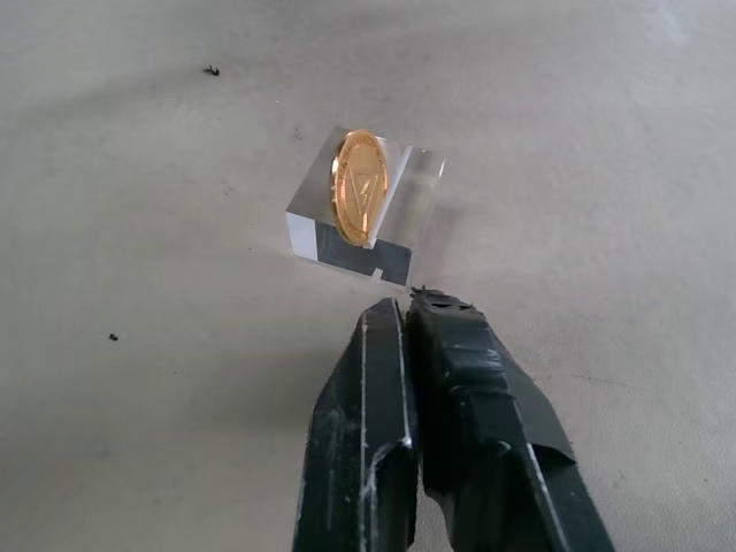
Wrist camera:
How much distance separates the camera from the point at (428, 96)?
Depth: 0.146 metres.
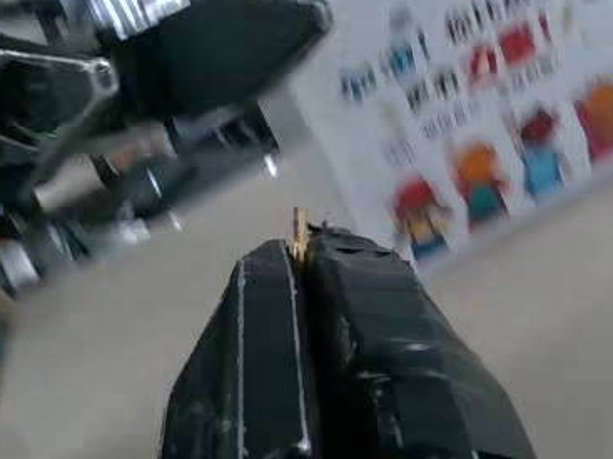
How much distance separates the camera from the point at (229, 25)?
Depth: 0.146 metres.
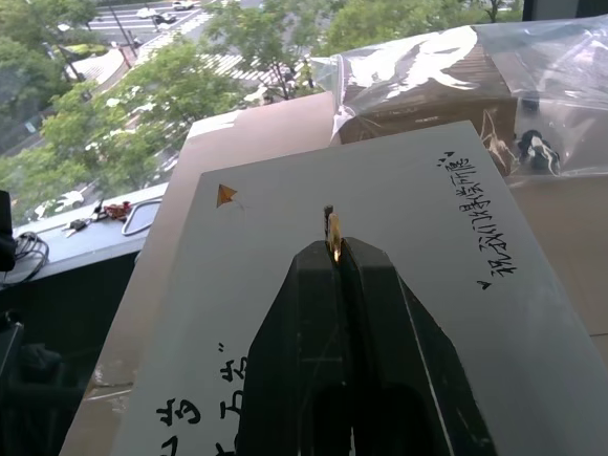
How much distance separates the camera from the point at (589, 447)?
Depth: 0.079 metres.
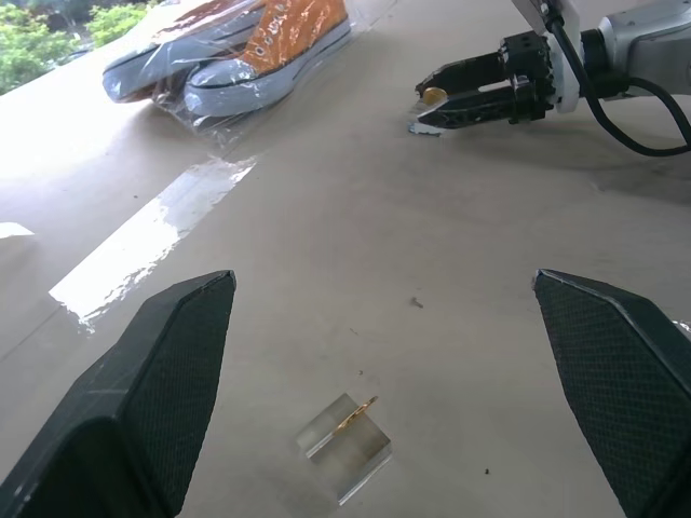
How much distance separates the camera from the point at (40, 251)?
Depth: 0.290 metres.
